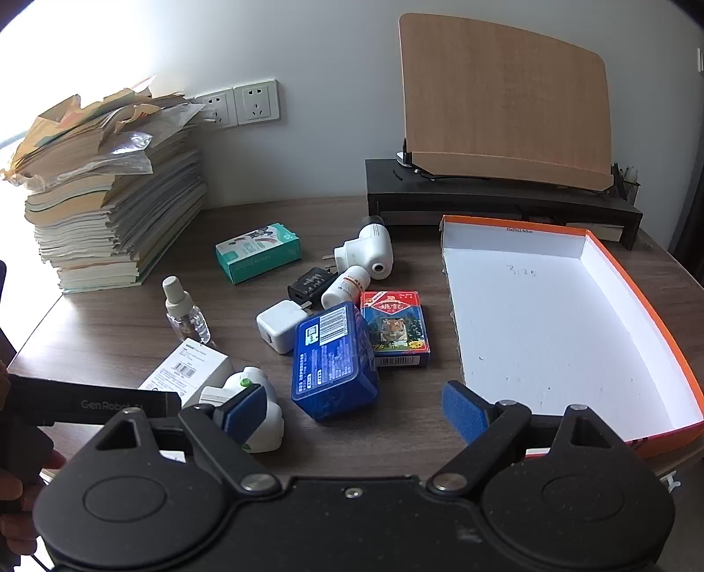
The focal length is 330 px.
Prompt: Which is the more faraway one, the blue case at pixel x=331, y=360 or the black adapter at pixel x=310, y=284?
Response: The black adapter lies farther out.

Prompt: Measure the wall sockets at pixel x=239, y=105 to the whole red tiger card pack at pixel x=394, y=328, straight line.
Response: ~521 mm

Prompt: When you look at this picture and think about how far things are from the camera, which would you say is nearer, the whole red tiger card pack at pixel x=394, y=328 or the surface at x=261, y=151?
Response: The closer one is the whole red tiger card pack at pixel x=394, y=328.

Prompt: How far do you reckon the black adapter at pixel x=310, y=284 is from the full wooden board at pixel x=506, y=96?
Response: They're about 419 mm apart.

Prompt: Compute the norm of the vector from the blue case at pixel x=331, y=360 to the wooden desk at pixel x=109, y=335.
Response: They're about 311 mm apart.

